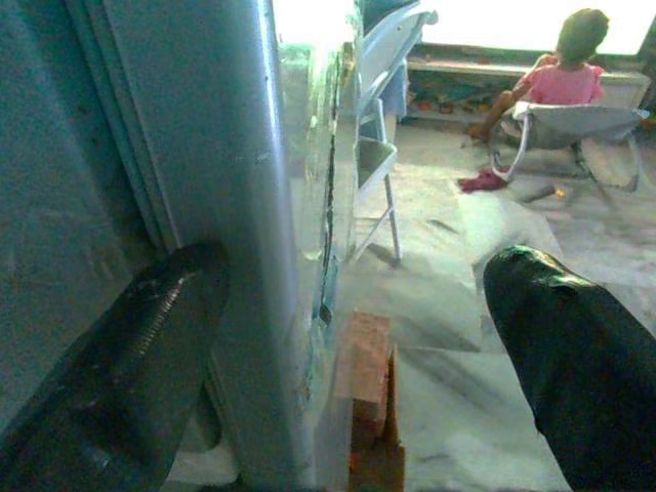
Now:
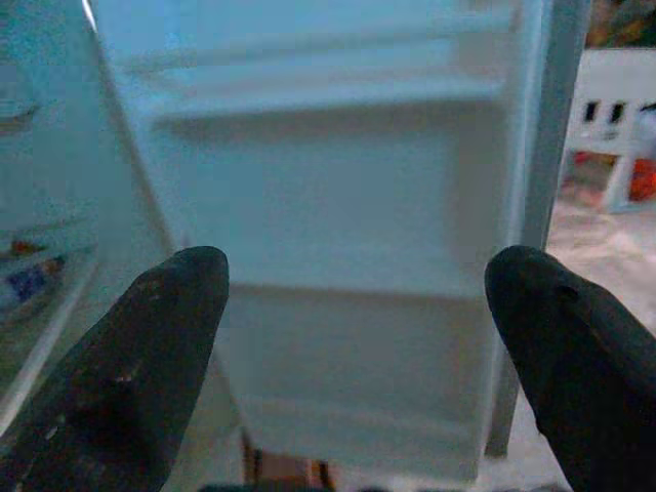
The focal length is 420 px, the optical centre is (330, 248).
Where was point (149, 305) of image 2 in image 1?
on the gripper
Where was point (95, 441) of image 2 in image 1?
on the gripper
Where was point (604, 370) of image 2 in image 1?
on the gripper
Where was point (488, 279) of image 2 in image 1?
on the gripper
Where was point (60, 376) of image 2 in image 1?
on the gripper
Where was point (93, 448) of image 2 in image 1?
on the gripper
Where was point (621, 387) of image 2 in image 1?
on the gripper
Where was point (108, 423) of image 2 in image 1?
on the gripper
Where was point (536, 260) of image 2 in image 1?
on the gripper
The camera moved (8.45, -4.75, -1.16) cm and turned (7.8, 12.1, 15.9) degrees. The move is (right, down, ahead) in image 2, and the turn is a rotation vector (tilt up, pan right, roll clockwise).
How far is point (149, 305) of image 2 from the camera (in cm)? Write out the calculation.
Match in image 1: it moves with the camera, so can't triangulate
Depth by eye ≈ 7.0 cm
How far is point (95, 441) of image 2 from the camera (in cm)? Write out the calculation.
Match in image 1: it moves with the camera, so can't triangulate
Depth by eye ≈ 5.9 cm
